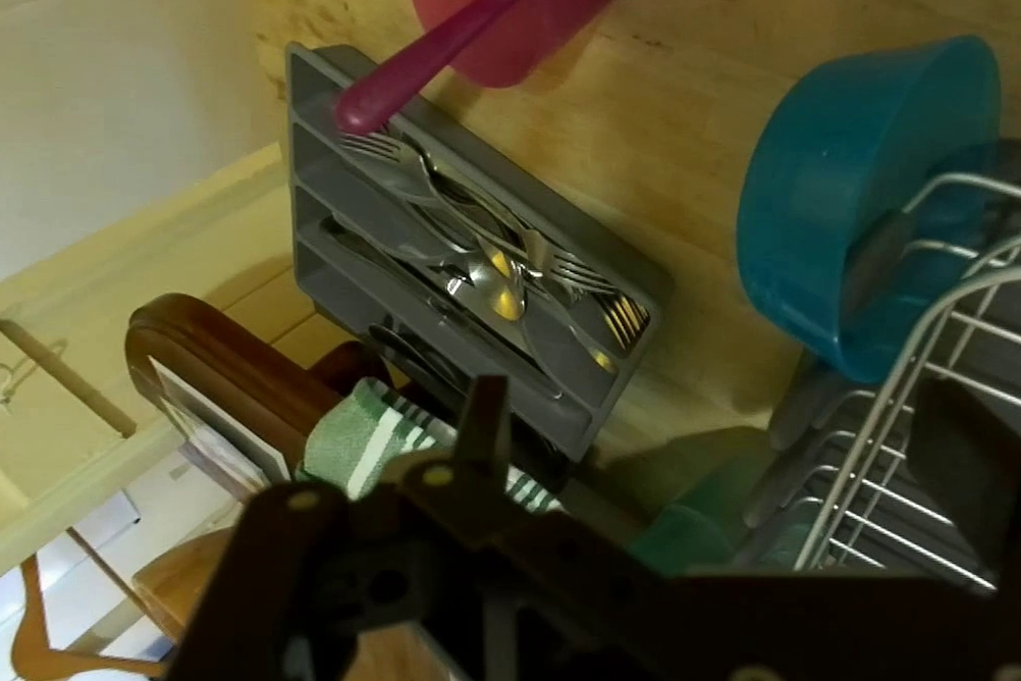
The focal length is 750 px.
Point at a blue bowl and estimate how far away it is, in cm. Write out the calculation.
Location: (889, 115)
Edges: (819, 356), (900, 50)
Span in the image = √((900 - 819)² + (356 - 50)²) = 317 px
True span ≈ 10.2 cm
Distance = focal length × true span / span in the image = 750 × 10.2 / 317 = 24.1 cm
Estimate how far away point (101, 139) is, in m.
1.84
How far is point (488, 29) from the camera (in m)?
0.36
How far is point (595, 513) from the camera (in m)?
0.66
